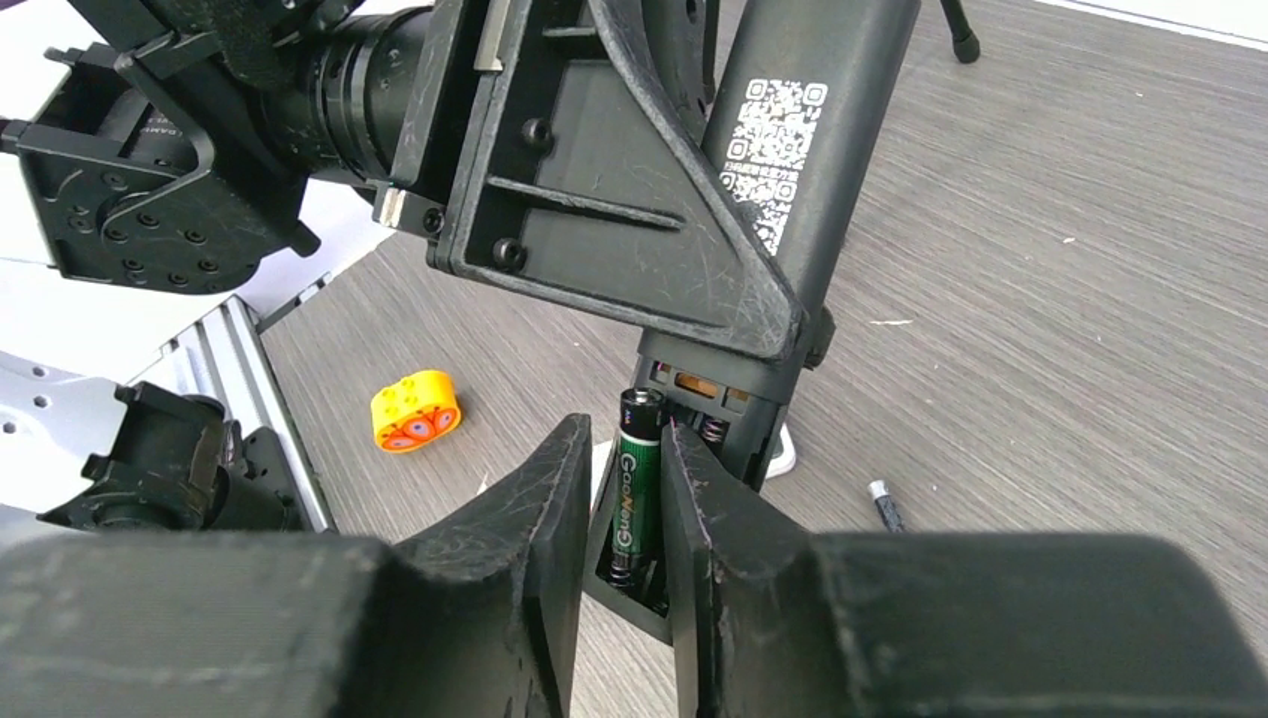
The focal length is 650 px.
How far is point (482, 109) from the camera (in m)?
0.15
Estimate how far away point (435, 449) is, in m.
0.47
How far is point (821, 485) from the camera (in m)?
0.37
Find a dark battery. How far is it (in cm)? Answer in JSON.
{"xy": [636, 516], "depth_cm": 14.6}
